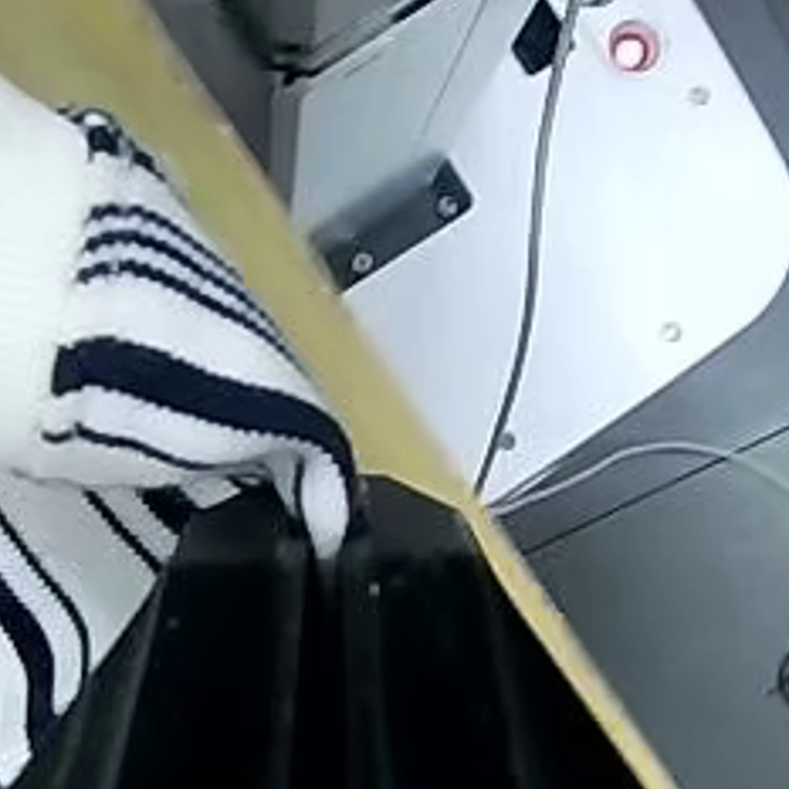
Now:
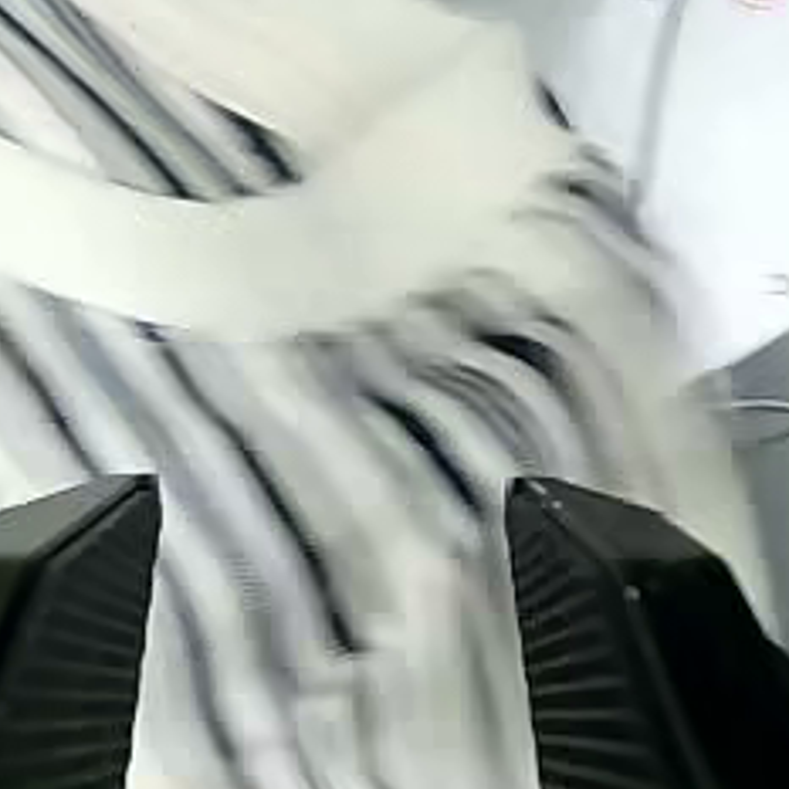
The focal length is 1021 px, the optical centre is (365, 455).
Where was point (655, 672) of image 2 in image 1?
on the gripper
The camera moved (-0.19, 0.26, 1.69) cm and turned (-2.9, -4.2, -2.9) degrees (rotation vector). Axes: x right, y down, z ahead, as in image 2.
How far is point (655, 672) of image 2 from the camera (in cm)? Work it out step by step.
Same point in image 1: it moves with the camera, so can't triangulate
Estimated depth ~ 6.7 cm
